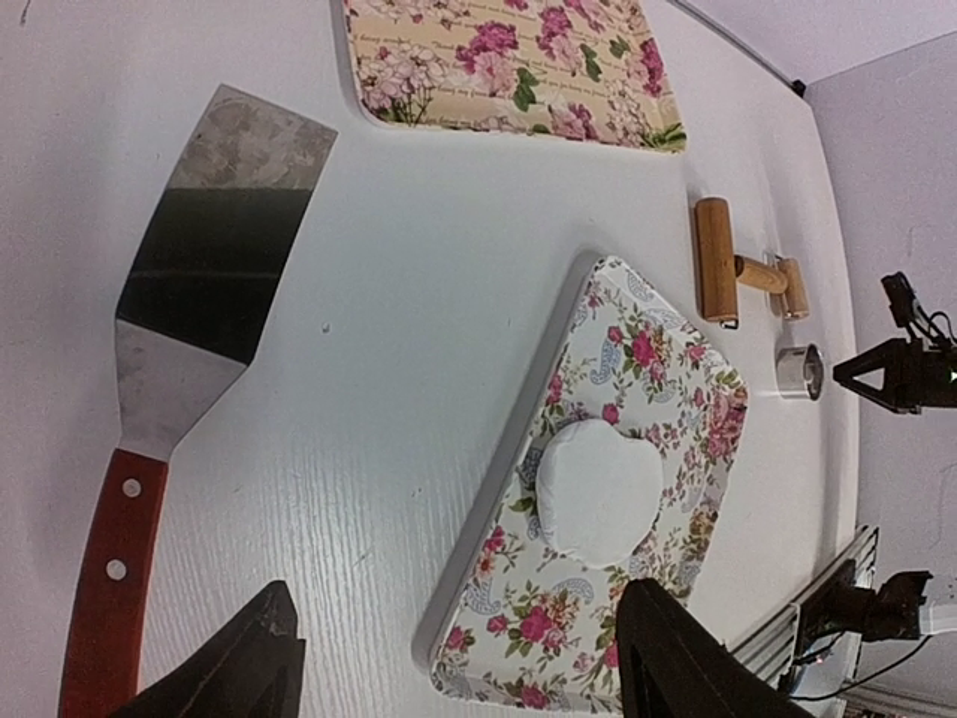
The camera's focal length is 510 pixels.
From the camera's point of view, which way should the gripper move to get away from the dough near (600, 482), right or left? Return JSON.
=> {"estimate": "left"}
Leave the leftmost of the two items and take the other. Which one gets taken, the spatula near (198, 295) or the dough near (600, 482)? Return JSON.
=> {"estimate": "the dough"}
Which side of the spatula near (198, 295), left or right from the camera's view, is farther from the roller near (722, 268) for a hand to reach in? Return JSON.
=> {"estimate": "left"}
